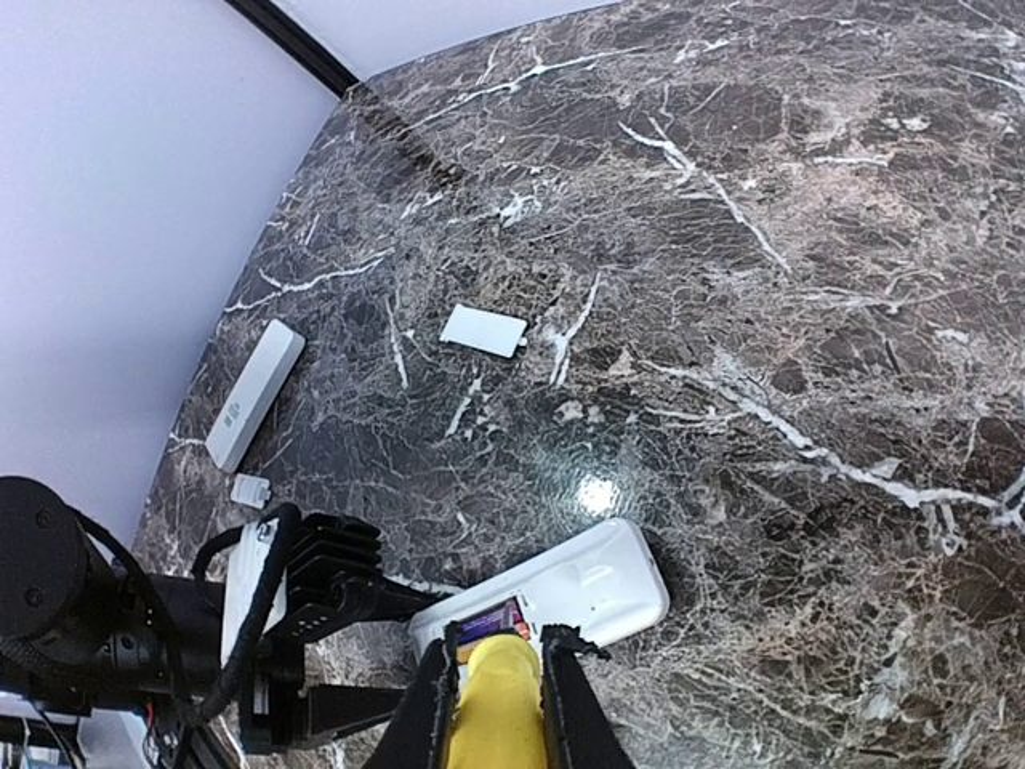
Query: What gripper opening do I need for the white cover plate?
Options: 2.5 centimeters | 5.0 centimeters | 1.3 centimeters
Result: 2.5 centimeters
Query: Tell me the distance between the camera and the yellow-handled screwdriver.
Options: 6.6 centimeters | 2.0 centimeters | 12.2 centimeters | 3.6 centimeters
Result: 6.6 centimeters
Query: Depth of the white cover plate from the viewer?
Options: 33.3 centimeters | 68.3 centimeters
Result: 33.3 centimeters
